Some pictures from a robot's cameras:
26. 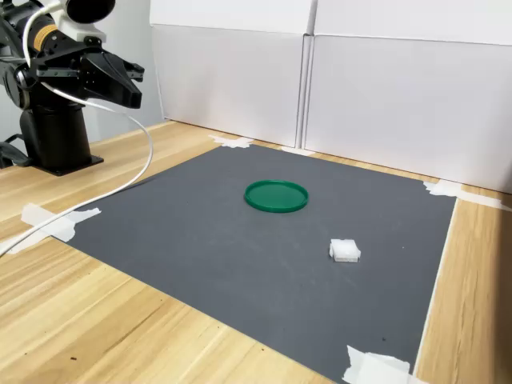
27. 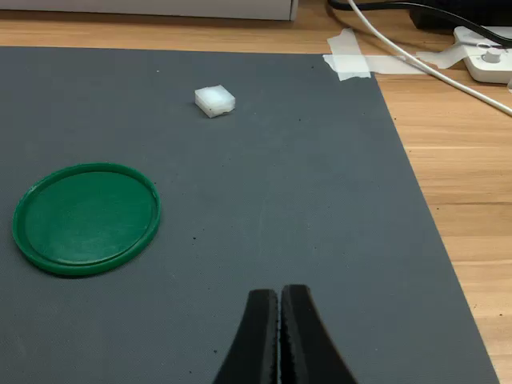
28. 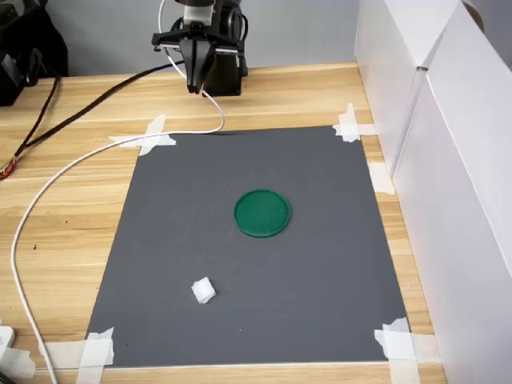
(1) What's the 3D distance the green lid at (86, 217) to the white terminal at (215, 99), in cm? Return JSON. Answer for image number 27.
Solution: {"estimate_cm": 13.6}
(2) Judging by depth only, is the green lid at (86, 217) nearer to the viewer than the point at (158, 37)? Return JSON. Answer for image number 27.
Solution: {"estimate": true}
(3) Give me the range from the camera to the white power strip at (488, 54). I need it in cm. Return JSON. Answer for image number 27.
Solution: {"estimate_cm": 43.4}
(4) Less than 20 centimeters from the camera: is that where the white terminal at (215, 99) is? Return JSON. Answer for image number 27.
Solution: {"estimate": false}
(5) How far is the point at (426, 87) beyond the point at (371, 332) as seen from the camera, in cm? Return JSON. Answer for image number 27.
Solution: {"estimate_cm": 17.1}
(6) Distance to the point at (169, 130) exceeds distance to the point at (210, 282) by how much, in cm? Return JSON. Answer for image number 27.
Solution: {"estimate_cm": 9.0}
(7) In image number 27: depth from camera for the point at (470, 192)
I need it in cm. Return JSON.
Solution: {"estimate_cm": 33.7}
